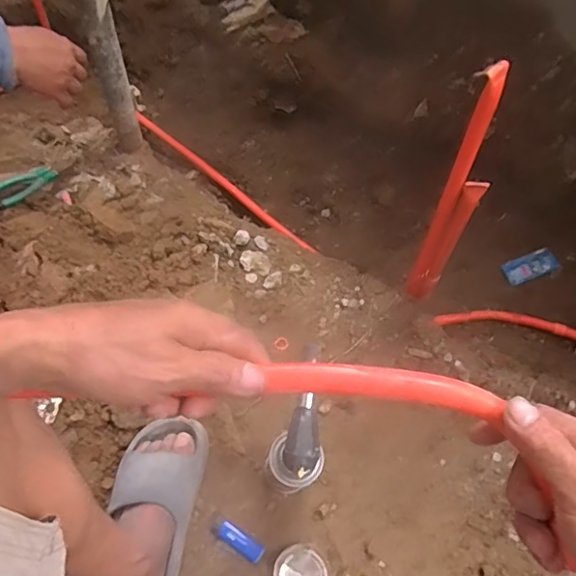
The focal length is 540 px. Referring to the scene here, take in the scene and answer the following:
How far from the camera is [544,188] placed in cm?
120.6

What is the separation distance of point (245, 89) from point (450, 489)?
3.612 ft

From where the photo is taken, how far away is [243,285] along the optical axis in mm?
942

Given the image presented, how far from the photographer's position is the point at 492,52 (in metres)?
1.240

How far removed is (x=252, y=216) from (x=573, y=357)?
2.523 ft

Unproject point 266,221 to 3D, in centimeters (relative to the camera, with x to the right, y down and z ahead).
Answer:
(-5.3, -16.0, 130.3)

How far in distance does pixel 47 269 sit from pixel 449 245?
23.93 inches

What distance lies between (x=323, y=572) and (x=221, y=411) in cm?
26.7

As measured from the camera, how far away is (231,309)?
0.886m

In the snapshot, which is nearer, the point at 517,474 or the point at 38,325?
the point at 38,325

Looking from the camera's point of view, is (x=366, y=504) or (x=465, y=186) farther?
(x=366, y=504)

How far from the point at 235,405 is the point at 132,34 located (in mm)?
1177

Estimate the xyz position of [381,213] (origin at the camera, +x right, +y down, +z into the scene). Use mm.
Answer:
(224, -180, 1295)

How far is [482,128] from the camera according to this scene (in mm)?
626

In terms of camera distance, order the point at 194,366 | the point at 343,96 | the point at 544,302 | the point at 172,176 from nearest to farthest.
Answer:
the point at 194,366 < the point at 172,176 < the point at 544,302 < the point at 343,96

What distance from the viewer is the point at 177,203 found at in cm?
103.2

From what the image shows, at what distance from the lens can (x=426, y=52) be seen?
1290mm

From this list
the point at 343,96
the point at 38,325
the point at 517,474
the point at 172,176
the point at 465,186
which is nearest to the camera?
the point at 38,325

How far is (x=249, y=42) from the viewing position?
1.391 metres

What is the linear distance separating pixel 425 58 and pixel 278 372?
3.840 ft

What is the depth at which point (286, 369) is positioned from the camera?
1.130 feet

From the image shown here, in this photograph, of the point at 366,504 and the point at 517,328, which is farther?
the point at 517,328

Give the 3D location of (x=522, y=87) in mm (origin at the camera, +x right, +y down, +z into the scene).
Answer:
(530, -454, 1220)
